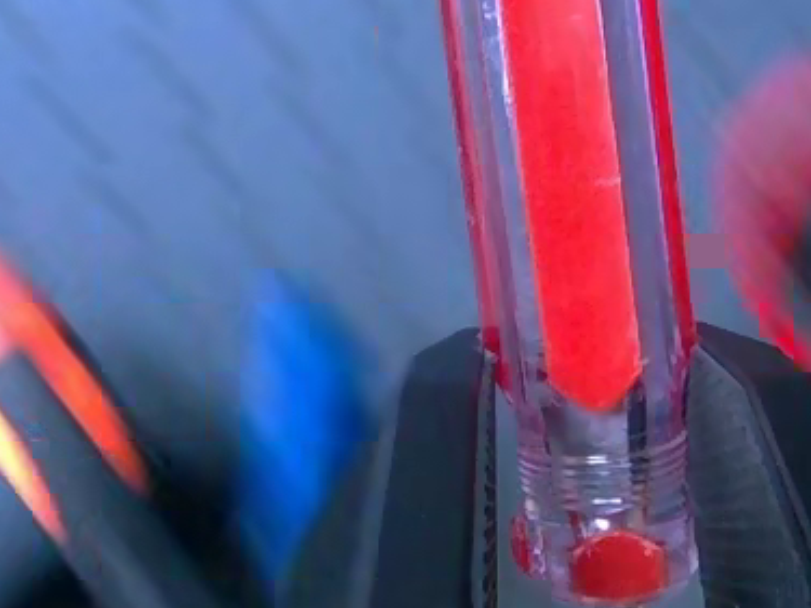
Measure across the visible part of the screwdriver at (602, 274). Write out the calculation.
Actual size: about 2.2 cm
Endpoints: (478, 291), (684, 264)
Apparent size = sqrt((684 - 478)^2 + (291 - 264)^2) = 208 px
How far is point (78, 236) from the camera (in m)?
0.22
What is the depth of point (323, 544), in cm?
6.4
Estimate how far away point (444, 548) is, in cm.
6.2
